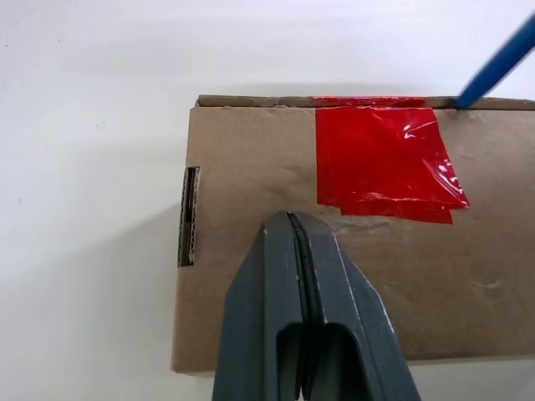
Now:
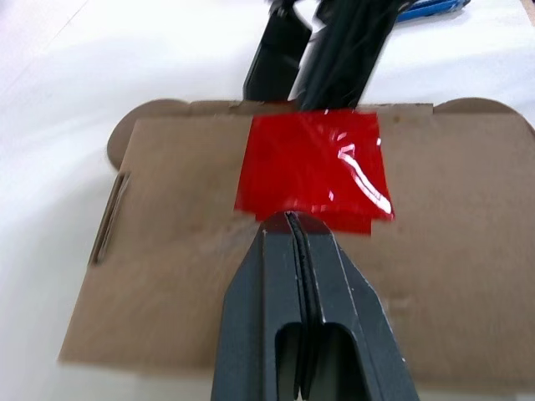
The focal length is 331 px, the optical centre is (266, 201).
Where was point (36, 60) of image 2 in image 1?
out of view
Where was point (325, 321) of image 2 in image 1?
on the gripper
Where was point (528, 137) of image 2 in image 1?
out of view
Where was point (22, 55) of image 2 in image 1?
out of view
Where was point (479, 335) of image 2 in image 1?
out of view
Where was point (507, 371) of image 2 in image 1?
out of view
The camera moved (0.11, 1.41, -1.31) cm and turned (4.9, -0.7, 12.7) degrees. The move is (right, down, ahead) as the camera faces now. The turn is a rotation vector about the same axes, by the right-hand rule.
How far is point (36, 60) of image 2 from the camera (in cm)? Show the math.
Match in image 1: out of view, so can't triangulate
Depth by eye ≈ 28.1 cm
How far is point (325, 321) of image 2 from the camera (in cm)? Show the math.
Match in image 1: it moves with the camera, so can't triangulate
Depth by eye ≈ 5.8 cm
